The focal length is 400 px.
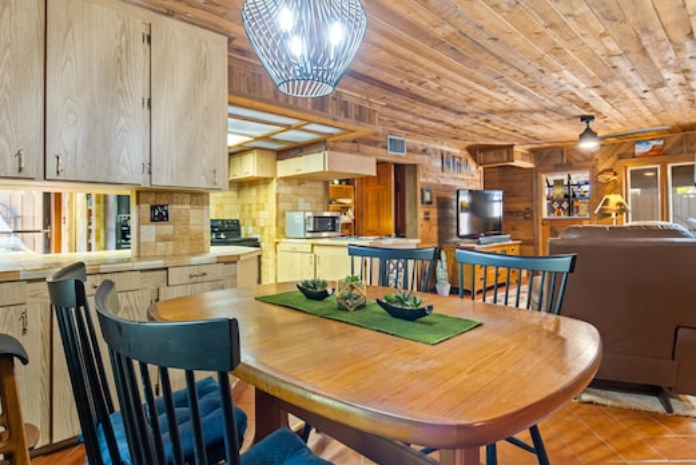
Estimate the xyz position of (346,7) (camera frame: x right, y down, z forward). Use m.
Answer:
(0.00, -0.80, 1.40)

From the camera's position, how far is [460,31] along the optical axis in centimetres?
266

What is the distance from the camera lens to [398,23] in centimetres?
254

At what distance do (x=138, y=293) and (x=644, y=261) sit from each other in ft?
9.66

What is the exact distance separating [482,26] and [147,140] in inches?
89.8

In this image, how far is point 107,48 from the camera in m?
2.34

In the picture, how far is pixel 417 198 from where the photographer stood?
5945mm

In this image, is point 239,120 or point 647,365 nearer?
point 647,365

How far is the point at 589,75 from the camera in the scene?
351 cm

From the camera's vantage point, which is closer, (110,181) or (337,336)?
(337,336)

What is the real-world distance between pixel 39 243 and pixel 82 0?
210 inches

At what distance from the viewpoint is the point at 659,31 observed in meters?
2.69

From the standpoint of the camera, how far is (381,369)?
0.92 meters

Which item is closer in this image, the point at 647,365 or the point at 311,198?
the point at 647,365

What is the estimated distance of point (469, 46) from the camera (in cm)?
289

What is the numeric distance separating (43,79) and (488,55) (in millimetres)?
2892

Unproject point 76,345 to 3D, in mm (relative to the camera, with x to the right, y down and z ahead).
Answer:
(-703, 292, 1082)

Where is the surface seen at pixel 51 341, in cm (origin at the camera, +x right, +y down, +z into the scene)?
(-147, 54, 208)

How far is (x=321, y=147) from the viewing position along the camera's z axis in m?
4.79

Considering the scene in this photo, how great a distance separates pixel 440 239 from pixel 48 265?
5263mm

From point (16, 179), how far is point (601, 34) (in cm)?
371

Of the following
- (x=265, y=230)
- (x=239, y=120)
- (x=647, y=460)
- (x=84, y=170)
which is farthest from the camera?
(x=265, y=230)

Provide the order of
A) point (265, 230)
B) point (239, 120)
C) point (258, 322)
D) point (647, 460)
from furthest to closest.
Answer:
point (265, 230) > point (239, 120) > point (647, 460) > point (258, 322)
